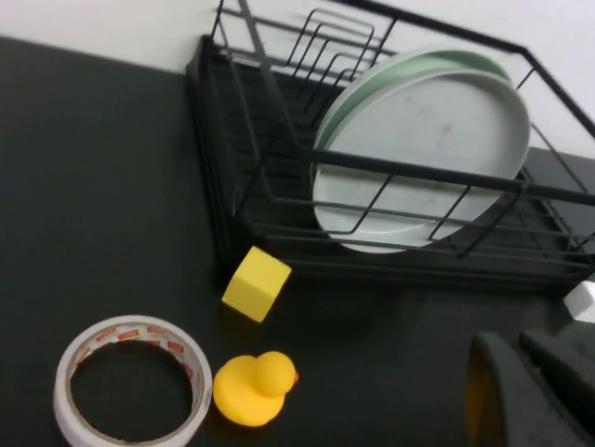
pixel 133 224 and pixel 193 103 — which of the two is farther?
pixel 193 103

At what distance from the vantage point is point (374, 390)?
17.05 inches

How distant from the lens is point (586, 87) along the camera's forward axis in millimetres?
830

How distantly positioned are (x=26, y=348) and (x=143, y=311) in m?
0.080

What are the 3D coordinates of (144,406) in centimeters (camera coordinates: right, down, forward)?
(-9.4, 11.1, 35.8)

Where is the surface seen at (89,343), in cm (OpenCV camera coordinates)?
(-12.9, 7.1, 35.9)

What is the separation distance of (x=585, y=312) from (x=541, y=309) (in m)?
0.046

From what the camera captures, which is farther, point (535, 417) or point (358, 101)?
point (358, 101)

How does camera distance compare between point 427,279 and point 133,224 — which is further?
point 427,279

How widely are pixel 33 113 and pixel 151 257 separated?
18.6cm

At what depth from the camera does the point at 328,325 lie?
462 millimetres

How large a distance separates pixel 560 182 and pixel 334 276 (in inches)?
18.46

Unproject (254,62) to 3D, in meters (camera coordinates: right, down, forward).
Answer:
(-0.048, -0.205, 0.685)

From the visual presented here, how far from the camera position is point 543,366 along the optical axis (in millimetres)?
95

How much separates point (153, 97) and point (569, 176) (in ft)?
1.982

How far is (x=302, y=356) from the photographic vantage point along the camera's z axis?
0.430 m

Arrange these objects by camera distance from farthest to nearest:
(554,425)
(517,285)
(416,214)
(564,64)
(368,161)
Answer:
(564,64)
(517,285)
(416,214)
(368,161)
(554,425)

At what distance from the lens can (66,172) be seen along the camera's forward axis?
0.472 metres

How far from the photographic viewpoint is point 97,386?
0.356 metres

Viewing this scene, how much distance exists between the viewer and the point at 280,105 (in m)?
0.421

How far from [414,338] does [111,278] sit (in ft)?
0.840

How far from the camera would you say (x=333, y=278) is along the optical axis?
500 mm

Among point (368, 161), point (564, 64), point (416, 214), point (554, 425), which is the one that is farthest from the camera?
point (564, 64)
